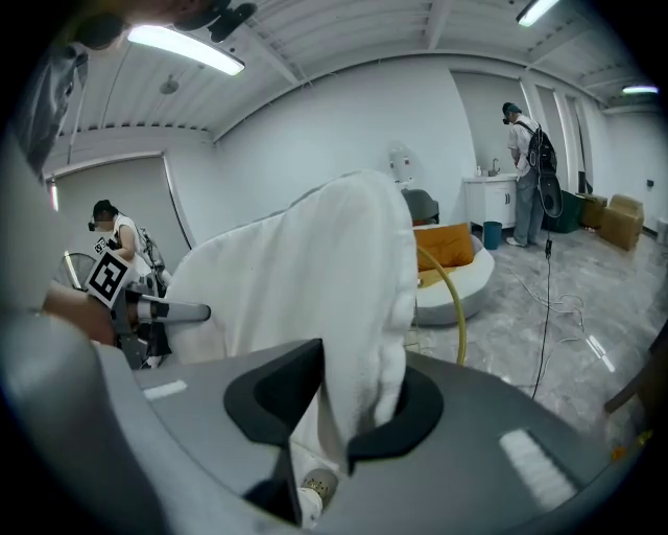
pixel (286, 186) depth value (feet) ... 7.6
viewer distance to pixel (273, 190) (feet) ... 7.9
depth reading for pixel (209, 212) (feet) ... 7.3
sensor-to-pixel (221, 198) distance (feet) ... 8.1
